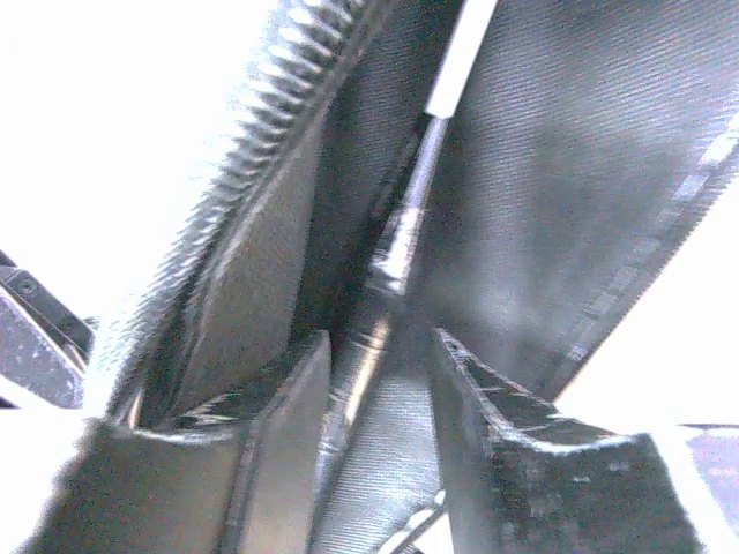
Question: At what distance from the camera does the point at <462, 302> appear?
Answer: 14.9 centimeters

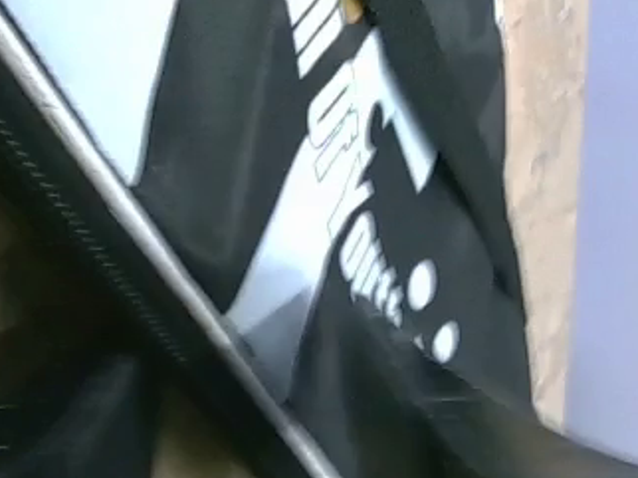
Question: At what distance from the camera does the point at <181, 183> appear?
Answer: 11.1 centimeters

